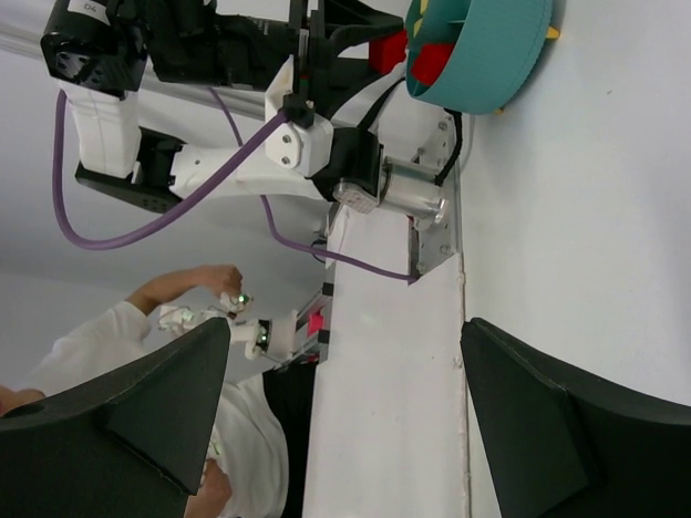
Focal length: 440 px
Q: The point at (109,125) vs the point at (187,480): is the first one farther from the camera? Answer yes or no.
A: yes
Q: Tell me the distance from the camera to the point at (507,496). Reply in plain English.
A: 107mm or so.
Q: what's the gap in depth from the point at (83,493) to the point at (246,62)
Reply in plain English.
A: The point at (246,62) is farther by 276mm.
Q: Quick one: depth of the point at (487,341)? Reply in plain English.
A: 122mm or so.
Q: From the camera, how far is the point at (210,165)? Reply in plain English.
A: 527mm or so.
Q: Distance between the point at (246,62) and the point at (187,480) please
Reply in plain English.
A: It's about 318mm.
